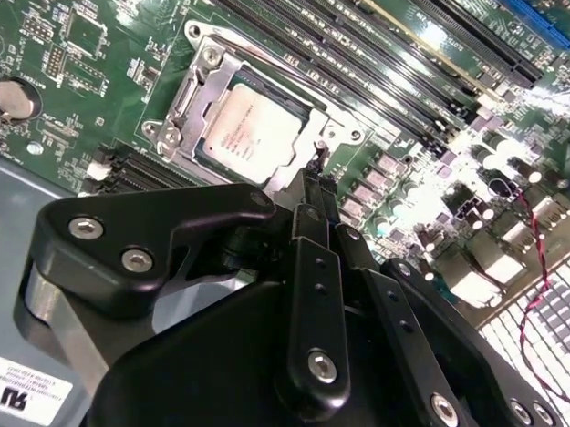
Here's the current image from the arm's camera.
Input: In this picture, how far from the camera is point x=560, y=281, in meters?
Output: 0.176
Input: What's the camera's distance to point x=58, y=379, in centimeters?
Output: 13.9
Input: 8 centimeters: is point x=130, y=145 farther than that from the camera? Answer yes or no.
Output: Yes
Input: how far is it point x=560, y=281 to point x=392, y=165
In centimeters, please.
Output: 10.0
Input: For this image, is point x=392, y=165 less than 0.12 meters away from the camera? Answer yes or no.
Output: No
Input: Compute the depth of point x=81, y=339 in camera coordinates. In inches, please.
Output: 2.6
